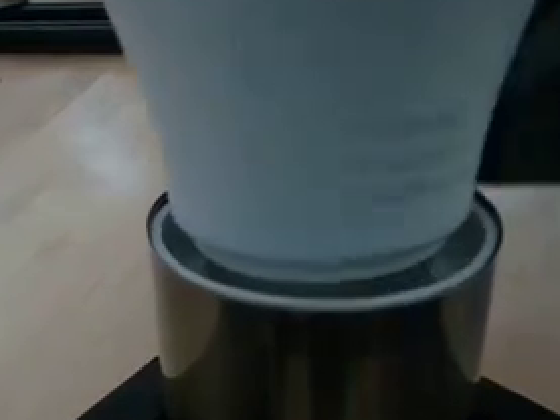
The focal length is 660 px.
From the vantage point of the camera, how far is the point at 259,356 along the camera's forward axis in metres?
0.064

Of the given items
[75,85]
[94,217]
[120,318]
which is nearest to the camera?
[120,318]

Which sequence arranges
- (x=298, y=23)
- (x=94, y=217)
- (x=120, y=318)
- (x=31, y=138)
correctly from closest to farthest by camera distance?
1. (x=298, y=23)
2. (x=120, y=318)
3. (x=94, y=217)
4. (x=31, y=138)

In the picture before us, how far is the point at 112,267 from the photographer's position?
0.287 m

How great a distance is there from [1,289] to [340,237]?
0.254 m

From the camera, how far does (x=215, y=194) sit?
62 mm

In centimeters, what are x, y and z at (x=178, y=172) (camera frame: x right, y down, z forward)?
(-1.0, -0.4, 6.4)

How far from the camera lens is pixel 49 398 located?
223mm

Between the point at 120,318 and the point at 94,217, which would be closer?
the point at 120,318

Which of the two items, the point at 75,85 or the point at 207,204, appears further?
the point at 75,85

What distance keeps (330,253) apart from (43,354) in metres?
0.210

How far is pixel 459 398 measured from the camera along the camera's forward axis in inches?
2.86

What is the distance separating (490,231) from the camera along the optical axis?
70 millimetres

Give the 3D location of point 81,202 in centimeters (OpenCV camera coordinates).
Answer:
(-10.3, -0.3, 33.7)

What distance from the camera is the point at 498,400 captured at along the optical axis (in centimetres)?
8.6

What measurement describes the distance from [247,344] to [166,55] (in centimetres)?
2.8

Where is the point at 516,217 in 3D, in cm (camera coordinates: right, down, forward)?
(10.6, 0.4, 30.0)

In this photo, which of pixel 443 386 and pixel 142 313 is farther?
pixel 142 313

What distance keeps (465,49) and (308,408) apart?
3.7 centimetres

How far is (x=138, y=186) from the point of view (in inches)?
13.68

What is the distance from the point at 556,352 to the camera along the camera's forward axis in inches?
9.02
